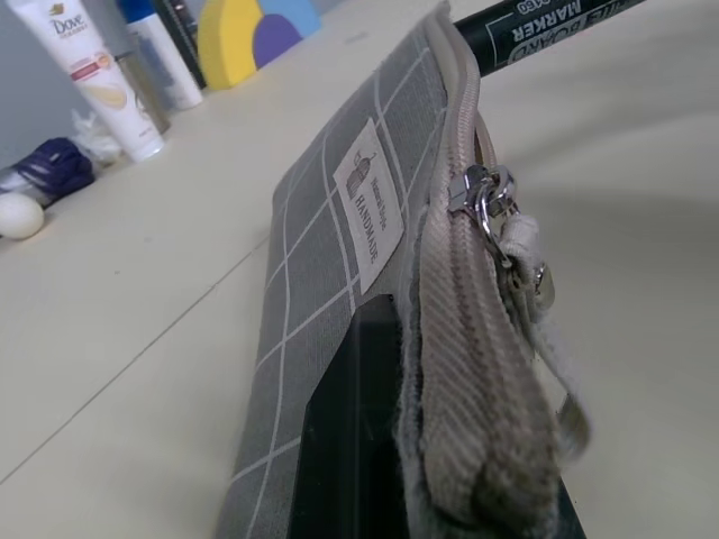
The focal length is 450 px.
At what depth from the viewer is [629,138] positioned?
0.654 ft

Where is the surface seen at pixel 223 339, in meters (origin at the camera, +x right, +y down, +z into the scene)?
(-0.061, 0.031, 0.195)

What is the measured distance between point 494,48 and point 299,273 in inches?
3.81

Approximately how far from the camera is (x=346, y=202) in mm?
145

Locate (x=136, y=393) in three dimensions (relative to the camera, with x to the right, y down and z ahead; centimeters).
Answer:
(-9.6, 5.3, 18.7)

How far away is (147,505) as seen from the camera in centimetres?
14.0

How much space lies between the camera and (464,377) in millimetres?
59

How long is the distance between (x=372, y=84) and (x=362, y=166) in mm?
30

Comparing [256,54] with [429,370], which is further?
[256,54]

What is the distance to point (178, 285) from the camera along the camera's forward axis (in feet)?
0.794

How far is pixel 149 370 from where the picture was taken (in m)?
0.196

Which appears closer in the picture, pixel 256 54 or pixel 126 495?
pixel 126 495

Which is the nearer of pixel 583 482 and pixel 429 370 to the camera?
pixel 429 370

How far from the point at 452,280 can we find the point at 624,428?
74 millimetres

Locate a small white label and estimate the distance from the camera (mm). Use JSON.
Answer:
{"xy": [370, 204], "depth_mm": 131}

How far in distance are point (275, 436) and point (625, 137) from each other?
0.196 m

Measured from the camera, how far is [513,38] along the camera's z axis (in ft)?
0.445

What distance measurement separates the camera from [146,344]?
8.32 inches
